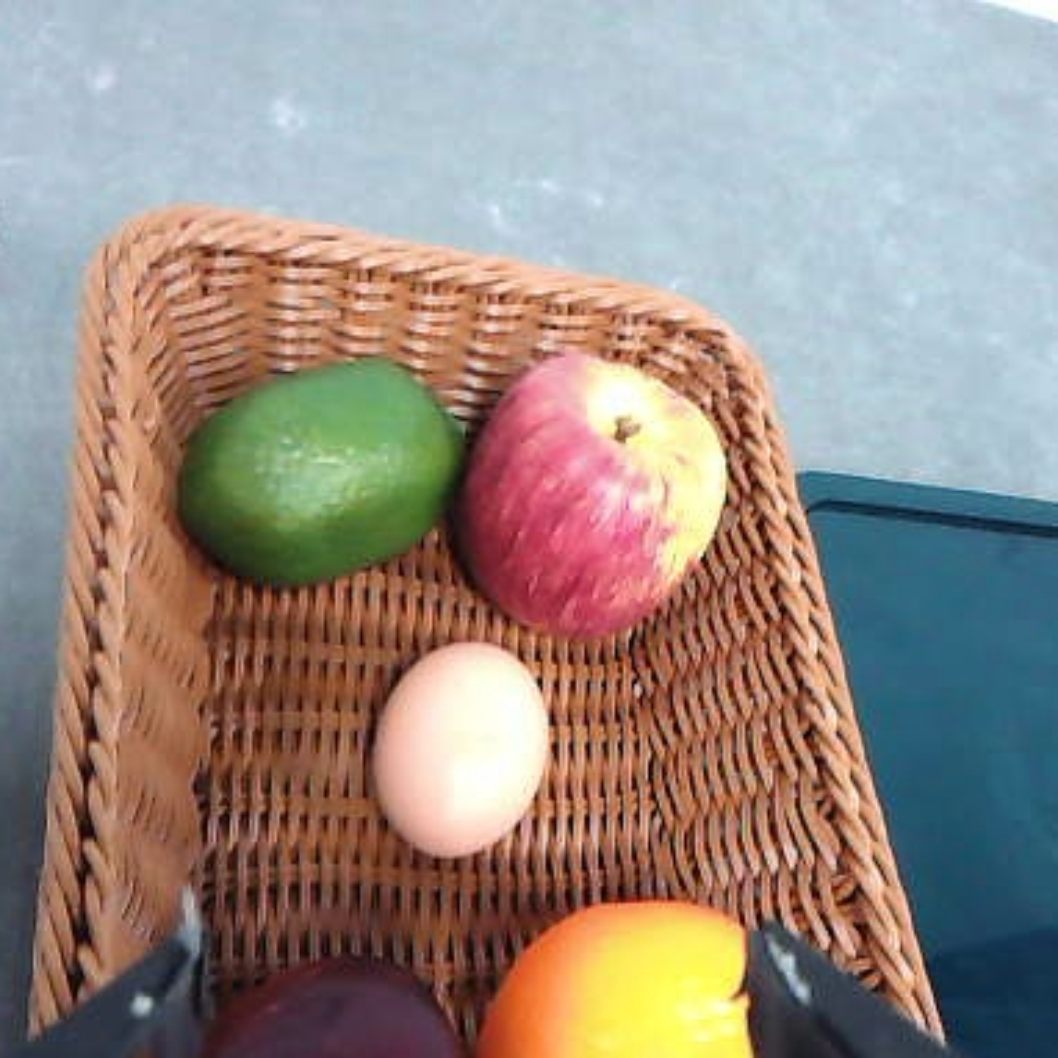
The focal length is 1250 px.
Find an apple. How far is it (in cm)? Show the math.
Location: (594, 497)
Edge pixels: (512, 617), (661, 383)
Size in the image = sqrt((661 - 512)^2 + (617 - 383)^2) = 277 px
Physical size: about 7.7 cm
Distance from the camera = focal length * physical size / size in the image = 1250 * 7.7 / 277 = 34.7 cm
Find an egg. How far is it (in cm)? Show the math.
Location: (463, 721)
Edge pixels: (459, 643), (459, 854)
Size in the image = 854 - 643 = 211 px
Physical size: about 5.4 cm
Distance from the camera = focal length * physical size / size in the image = 1250 * 5.4 / 211 = 32.0 cm
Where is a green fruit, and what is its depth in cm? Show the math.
Location: (322, 472)
Edge pixels: (184, 518), (458, 427)
Size in the image = sqrt((458 - 184)^2 + (518 - 427)^2) = 289 px
Physical size: about 7.8 cm
Distance from the camera = focal length * physical size / size in the image = 1250 * 7.8 / 289 = 33.7 cm
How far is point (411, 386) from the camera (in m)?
0.337
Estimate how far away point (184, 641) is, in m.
0.323
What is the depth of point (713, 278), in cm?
50.2
